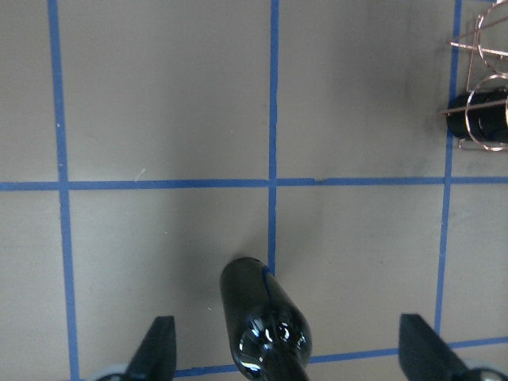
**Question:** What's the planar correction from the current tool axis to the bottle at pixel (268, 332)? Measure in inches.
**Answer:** 0.1 inches left / 2.7 inches down

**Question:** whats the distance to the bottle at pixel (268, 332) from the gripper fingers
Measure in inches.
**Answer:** 5.7 inches

